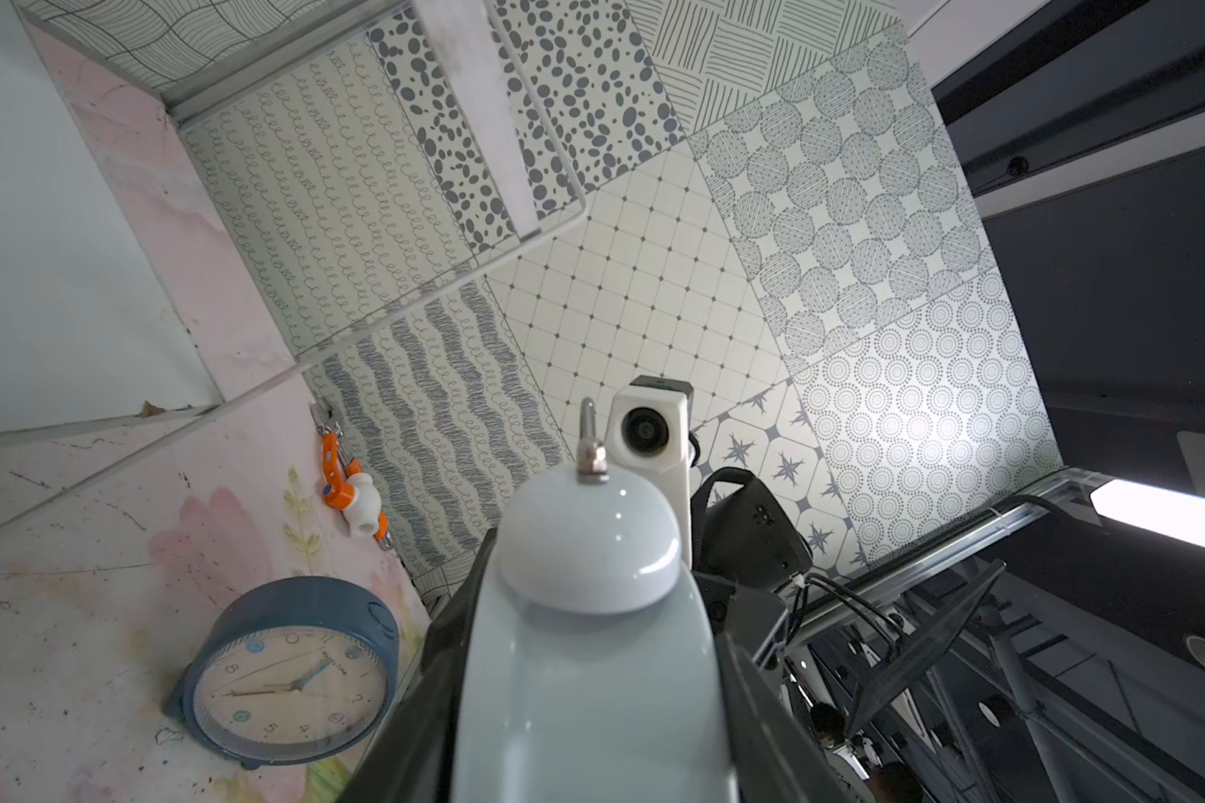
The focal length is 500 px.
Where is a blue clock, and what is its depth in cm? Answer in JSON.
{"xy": [283, 691], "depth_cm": 33.1}
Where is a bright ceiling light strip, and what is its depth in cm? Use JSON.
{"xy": [1162, 513], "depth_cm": 60.3}
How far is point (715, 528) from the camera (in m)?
0.298
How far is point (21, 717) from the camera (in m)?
0.247
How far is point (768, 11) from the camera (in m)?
0.688
